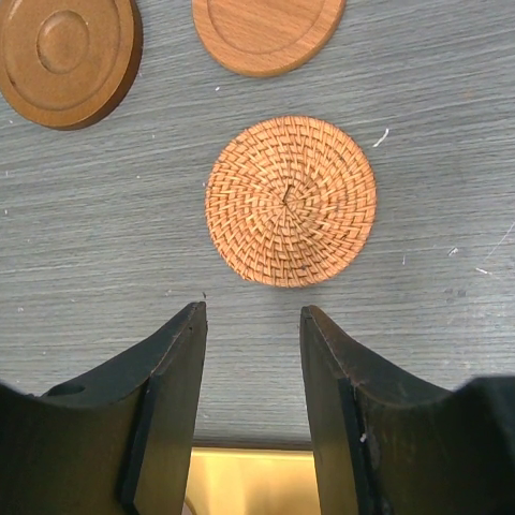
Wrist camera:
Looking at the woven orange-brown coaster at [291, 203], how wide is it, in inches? 3.9
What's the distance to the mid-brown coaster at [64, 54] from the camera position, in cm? 27.2
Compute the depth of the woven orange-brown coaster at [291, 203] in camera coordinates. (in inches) 9.4
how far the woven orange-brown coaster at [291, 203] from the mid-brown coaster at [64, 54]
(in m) 0.181
